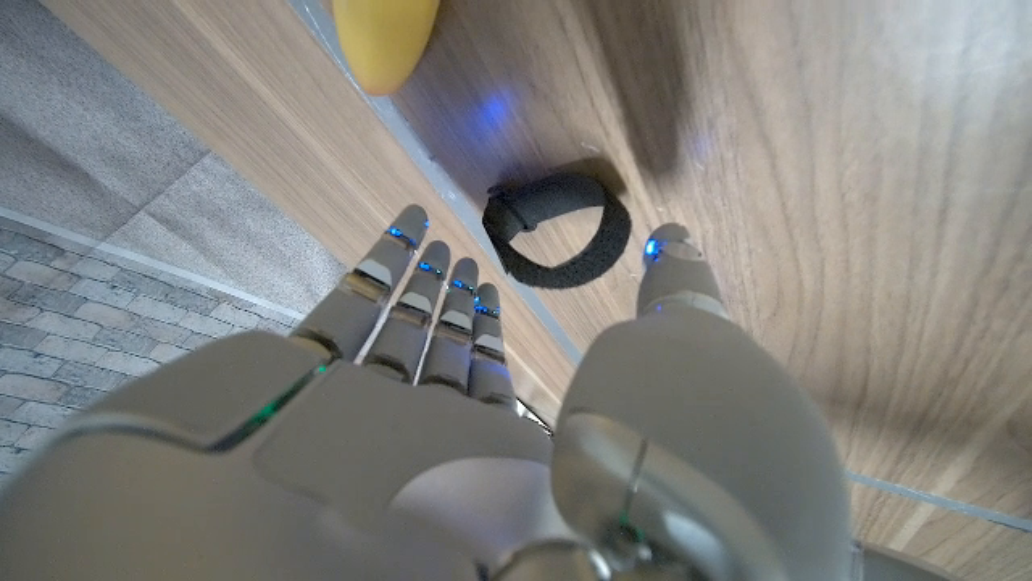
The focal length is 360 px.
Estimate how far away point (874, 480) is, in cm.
27.5
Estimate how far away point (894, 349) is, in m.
0.169
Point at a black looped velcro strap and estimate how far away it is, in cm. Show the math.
Pixel: (568, 192)
Opposite edges: (495, 249), (627, 214)
Size in pixels = sqrt((627 - 495)^2 + (249 - 214)^2) = 137 px
Real size: about 6.3 cm
Depth = focal length * real size / size in pixels = 360 * 6.3 / 137 = 16.6 cm
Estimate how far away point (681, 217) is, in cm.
16.2
